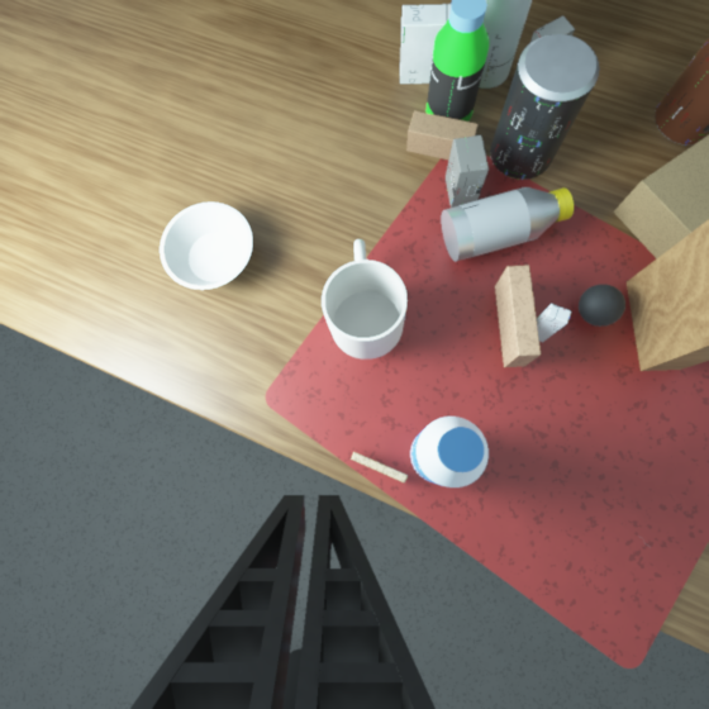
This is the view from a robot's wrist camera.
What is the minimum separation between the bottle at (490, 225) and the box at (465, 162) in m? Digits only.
0.012
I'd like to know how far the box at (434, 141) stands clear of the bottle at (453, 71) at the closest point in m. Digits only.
0.011
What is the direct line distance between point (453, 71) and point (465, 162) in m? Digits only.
0.088
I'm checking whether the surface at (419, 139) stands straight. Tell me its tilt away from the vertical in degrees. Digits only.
1
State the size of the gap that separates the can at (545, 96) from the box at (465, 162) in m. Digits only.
0.026
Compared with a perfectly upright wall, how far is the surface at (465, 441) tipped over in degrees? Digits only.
90
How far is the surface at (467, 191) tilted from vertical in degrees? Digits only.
0
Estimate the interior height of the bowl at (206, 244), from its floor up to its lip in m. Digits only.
0.027
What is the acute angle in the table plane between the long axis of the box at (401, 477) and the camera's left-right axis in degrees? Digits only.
23
